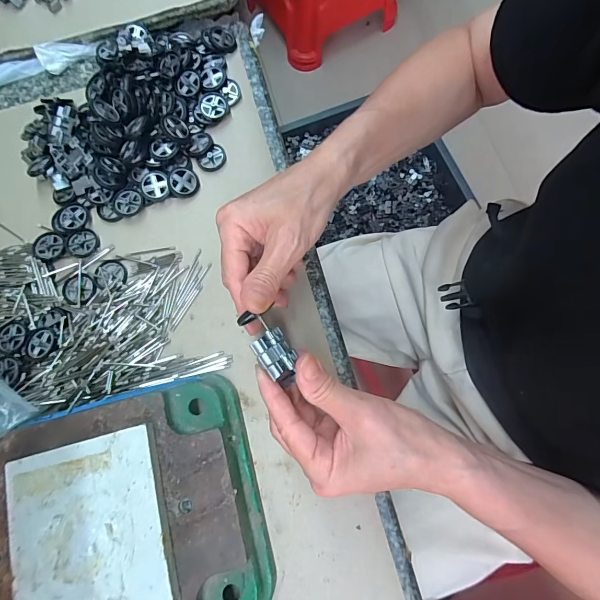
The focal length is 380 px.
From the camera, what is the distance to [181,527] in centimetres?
23.9

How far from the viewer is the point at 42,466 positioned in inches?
9.45

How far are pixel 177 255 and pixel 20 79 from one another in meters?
0.269

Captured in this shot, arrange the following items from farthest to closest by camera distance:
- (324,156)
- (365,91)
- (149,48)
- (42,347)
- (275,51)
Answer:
(365,91), (275,51), (149,48), (42,347), (324,156)

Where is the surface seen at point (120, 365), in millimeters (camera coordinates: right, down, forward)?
(-141, 51, 295)

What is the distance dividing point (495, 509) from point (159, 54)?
475mm

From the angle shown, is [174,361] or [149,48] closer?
[174,361]

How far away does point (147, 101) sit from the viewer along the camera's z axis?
0.348 m

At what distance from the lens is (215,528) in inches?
9.34

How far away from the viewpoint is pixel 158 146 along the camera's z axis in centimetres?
34.3

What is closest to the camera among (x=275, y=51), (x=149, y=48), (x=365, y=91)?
(x=149, y=48)

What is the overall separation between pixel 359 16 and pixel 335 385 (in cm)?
135.8

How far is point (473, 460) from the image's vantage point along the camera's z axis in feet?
0.746

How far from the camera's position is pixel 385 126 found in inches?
10.90

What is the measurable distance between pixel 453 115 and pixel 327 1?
1.057 metres

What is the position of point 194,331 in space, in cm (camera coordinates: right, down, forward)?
(-8.7, 2.6, 31.2)

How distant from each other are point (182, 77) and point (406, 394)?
1.478ft

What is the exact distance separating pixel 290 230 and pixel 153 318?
0.151 m

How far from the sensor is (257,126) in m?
0.363

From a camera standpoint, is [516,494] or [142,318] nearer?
[516,494]

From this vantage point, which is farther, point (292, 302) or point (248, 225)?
point (292, 302)

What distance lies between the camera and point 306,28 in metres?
1.133

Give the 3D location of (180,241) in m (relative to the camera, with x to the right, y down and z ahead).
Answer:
(-0.107, -0.052, 0.334)
